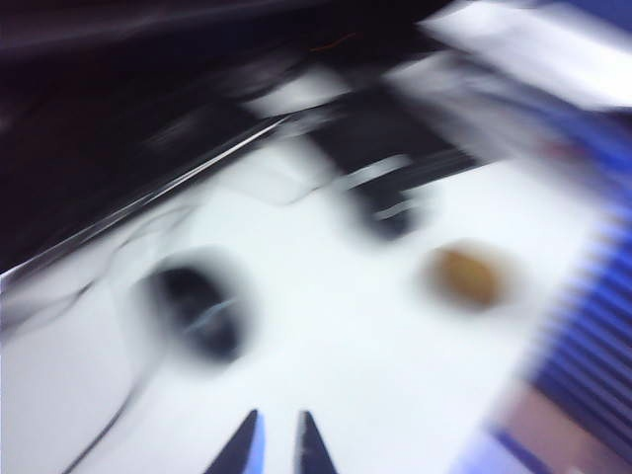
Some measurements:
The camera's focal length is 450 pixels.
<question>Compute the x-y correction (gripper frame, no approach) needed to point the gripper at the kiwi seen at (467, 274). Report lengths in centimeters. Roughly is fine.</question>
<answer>Right by 14 cm, then down by 15 cm</answer>
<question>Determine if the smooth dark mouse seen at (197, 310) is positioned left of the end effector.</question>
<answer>Yes</answer>
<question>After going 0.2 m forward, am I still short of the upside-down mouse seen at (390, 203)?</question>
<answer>Yes</answer>
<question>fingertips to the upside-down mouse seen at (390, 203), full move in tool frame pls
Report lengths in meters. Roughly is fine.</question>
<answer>Right by 0.07 m, then down by 0.11 m, then forward by 0.35 m</answer>
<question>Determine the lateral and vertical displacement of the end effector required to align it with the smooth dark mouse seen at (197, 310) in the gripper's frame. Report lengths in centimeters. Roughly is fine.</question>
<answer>Left by 9 cm, then down by 14 cm</answer>
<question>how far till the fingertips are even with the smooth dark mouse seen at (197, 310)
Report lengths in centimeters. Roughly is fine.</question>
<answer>22 cm</answer>
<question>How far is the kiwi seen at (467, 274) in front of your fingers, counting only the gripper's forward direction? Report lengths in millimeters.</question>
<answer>285 mm</answer>
